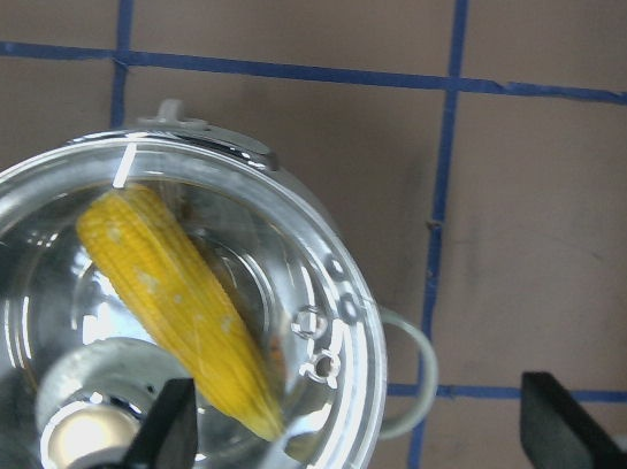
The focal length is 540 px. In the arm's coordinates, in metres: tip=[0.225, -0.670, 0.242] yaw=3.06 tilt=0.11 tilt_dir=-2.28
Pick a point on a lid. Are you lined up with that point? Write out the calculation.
Lid: at (30, 301)
Where the gripper would land: (323, 298)
Error right in the image ≈ -0.175 m
Error up in the image ≈ -0.006 m
Image right, in the arm's axes = (cos(yaw), sin(yaw)) = (cos(3.06), sin(3.06)) = (-0.997, 0.082)
Image up, in the arm's axes = (-sin(yaw), cos(yaw)) = (-0.082, -0.997)
Move = error right * image right + error up * image up = -0.175 * (-0.997, 0.082) + (-0.006) * (-0.082, -0.997) = (0.175, -0.008) m
New position = tip + move = (0.225, -0.670) + (0.175, -0.008) = (0.400, -0.678) m
Length of the move = sqrt(0.175^2 + (-0.008)^2) = 0.175 m
Lined up (within 0.02 m)? 0.175 >= 0.02, so no
